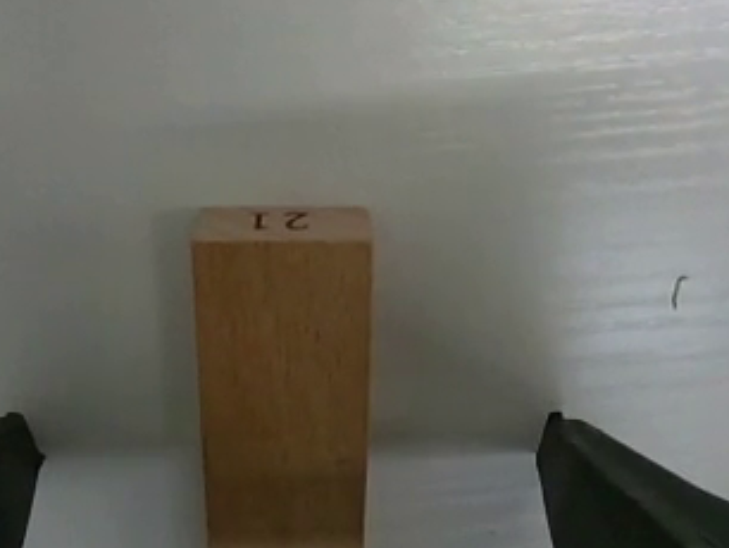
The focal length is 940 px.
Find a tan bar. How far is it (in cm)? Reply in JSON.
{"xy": [284, 434], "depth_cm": 13.5}
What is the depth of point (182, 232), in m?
0.136
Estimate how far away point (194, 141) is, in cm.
13.1
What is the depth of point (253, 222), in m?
0.130
